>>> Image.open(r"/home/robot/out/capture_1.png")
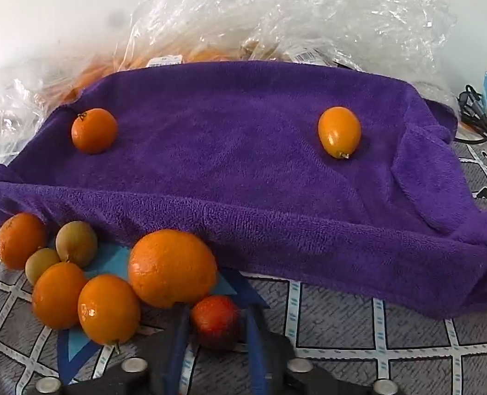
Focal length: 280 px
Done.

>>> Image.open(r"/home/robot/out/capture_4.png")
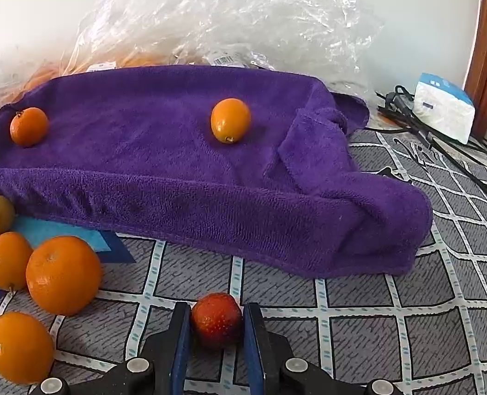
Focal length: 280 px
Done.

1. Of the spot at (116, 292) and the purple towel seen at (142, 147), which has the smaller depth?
the spot at (116, 292)
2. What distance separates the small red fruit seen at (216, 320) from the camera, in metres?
0.100 meters
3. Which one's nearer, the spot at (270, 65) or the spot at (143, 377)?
the spot at (143, 377)
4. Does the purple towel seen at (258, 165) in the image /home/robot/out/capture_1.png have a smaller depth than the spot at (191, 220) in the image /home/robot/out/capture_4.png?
no
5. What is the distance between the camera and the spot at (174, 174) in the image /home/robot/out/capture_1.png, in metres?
0.192 meters
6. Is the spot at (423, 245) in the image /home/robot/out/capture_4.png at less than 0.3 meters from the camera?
yes
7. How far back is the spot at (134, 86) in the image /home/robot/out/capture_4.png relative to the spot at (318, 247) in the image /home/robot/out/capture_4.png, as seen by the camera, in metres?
0.161 meters
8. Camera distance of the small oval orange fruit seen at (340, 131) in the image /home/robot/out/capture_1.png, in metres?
0.182 meters
